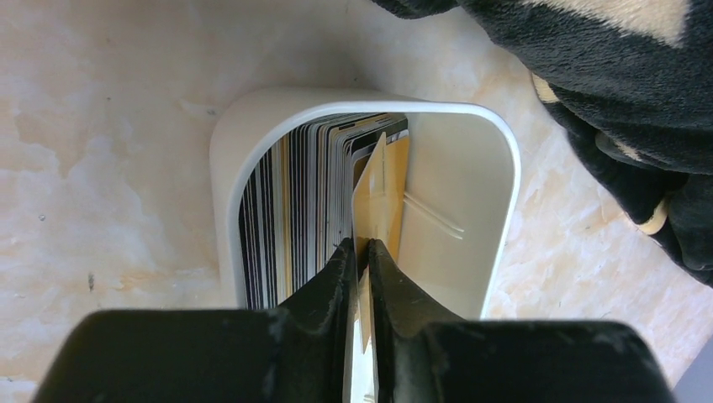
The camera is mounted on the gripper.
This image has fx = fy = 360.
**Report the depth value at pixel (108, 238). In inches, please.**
around 6 in

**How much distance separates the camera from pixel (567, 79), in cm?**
around 13 cm

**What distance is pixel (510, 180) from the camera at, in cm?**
around 13 cm

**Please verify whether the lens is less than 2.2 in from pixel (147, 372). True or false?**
true

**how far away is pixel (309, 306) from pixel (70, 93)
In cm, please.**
around 12 cm

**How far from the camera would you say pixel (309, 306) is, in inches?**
around 3 in

